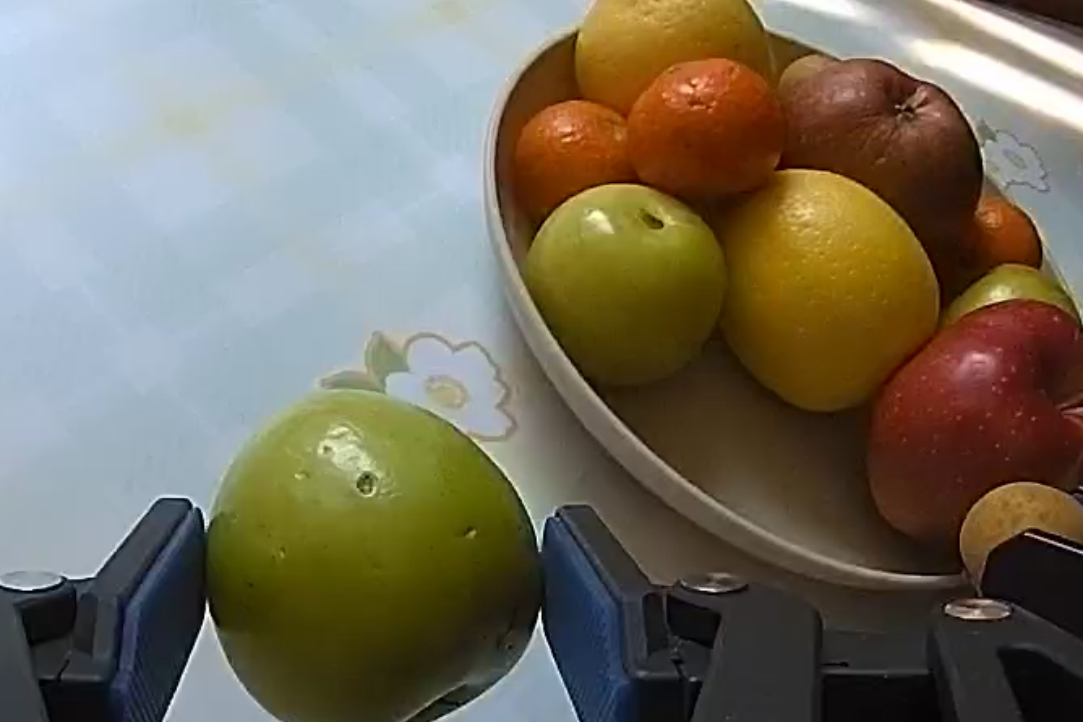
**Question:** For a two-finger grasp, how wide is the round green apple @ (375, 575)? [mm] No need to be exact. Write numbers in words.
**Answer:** forty millimetres

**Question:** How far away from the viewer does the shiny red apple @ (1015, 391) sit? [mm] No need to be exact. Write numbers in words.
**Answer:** two hundred forty-one millimetres

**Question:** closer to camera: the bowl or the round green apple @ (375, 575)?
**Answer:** the round green apple

